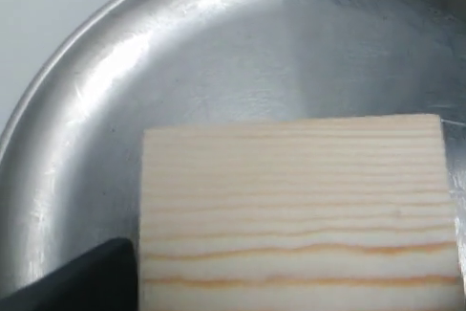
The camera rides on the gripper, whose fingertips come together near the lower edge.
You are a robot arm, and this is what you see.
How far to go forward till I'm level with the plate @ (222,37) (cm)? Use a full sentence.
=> The fingertips would draw level with the plate @ (222,37) after a forward move of 12.8 cm.
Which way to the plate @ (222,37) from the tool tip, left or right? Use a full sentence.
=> Compared with the jaws, the plate @ (222,37) is off to the left.
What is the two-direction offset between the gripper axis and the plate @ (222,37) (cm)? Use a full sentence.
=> To line the gripper up with the plate @ (222,37) in its own frame, it should move 3.8 cm to the left and 5.3 cm up.
